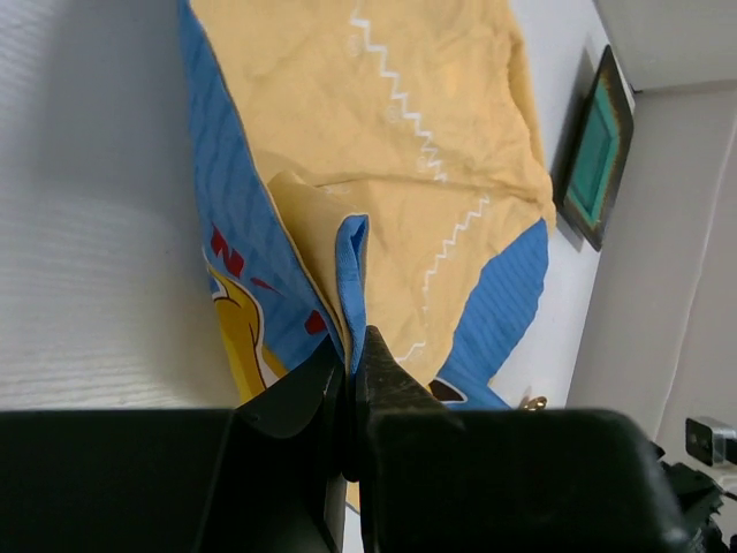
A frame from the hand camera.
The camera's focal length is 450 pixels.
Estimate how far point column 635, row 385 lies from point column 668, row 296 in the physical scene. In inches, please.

6.5 in

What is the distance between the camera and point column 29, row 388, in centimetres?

16.9 cm

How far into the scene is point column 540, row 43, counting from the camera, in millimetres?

443 mm

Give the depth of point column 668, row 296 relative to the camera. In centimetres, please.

77.2 cm

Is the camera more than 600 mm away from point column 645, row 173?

yes

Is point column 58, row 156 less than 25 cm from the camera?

yes

